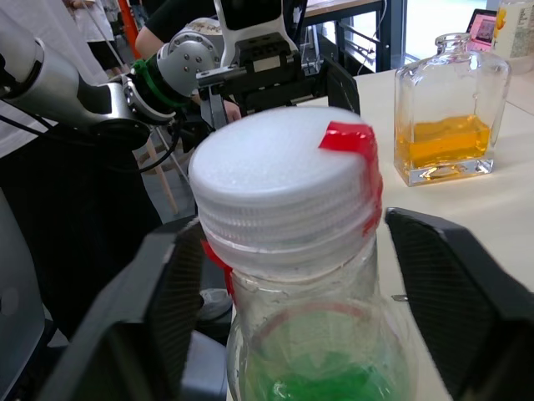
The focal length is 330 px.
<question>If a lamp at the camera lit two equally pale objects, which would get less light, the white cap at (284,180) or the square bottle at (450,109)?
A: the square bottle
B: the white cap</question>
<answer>A</answer>
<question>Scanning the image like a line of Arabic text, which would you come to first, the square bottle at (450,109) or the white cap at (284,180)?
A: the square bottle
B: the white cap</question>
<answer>A</answer>
